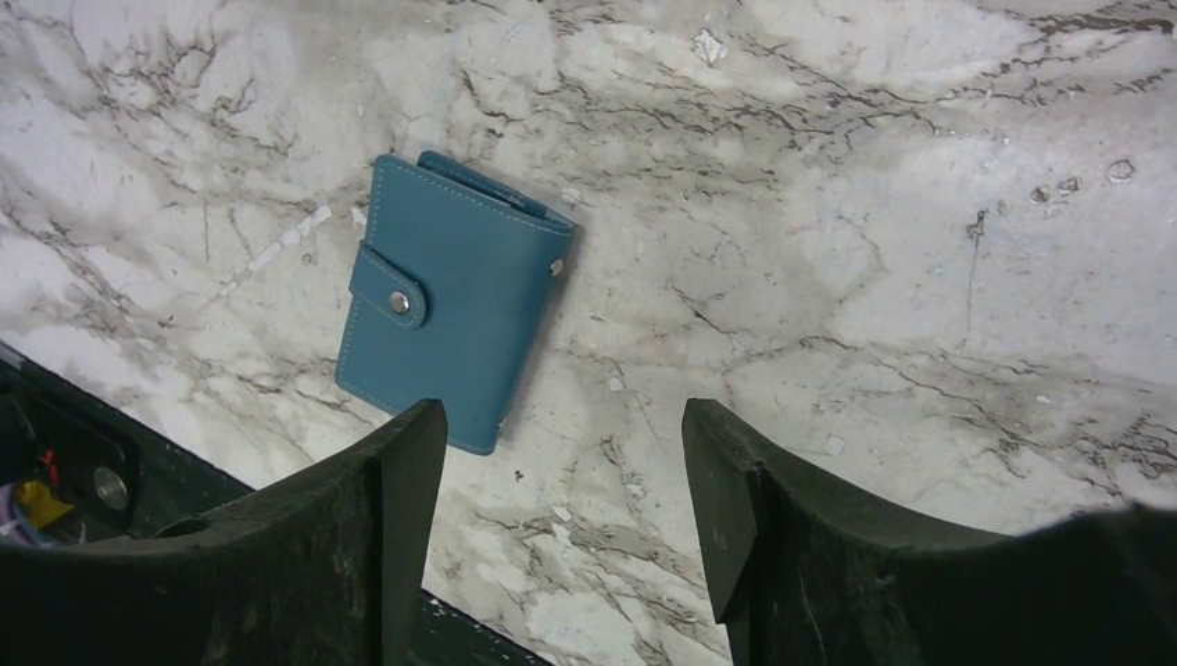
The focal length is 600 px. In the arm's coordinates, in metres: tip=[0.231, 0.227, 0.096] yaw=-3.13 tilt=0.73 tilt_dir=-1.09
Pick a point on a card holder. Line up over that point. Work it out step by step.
Card holder: at (464, 249)
Where the gripper would land: (657, 336)
Error right in the picture ≈ -0.069 m
Error up in the picture ≈ 0.032 m
Picture right, in the arm's axes = (cos(yaw), sin(yaw)) = (cos(-3.13), sin(-3.13)) = (-1.000, -0.012)
Picture up, in the arm's axes = (-sin(yaw), cos(yaw)) = (0.012, -1.000)
Move = error right * picture right + error up * picture up = -0.069 * (-1.000, -0.012) + 0.032 * (0.012, -1.000) = (0.069, -0.031) m
New position = tip + move = (0.231, 0.227) + (0.069, -0.031) = (0.300, 0.196) m
Distance to move = sqrt(0.069^2 + (-0.031)^2) = 0.076 m
Lined up to begin with (within 0.02 m)? 0.076 >= 0.02, so no
